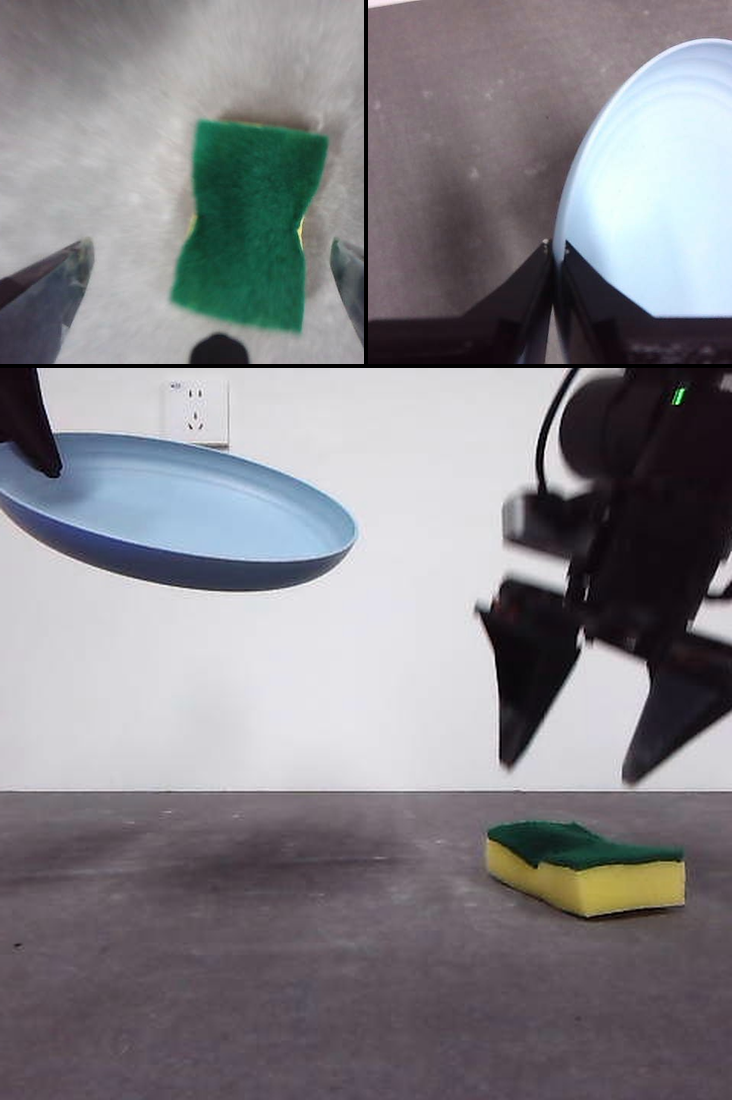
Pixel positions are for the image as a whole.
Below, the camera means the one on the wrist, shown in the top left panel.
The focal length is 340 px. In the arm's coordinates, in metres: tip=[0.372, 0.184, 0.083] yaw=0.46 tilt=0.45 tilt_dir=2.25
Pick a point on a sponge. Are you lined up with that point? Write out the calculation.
Sponge: pixel (249, 220)
Going straight down, the gripper lands at: (221, 237)
Offset right in the image ≈ 0.015 m
Offset up in the image ≈ 0.009 m
Image right, in the arm's axes = (cos(yaw), sin(yaw)) = (cos(0.46), sin(0.46)) = (0.896, 0.444)
Image up, in the arm's axes = (-sin(yaw), cos(yaw)) = (-0.444, 0.896)
Move = offset right × image right + offset up × image up = 0.015 × (0.896, 0.444) + 0.009 × (-0.444, 0.896) = (0.009, 0.015) m
Target = tip + move = (0.372, 0.184) + (0.009, 0.015) = (0.381, 0.199) m
Length of the move = √(0.009² + 0.015²) = 0.017 m
Lined up (within 0.02 m)? 0.017 < 0.02, so yes
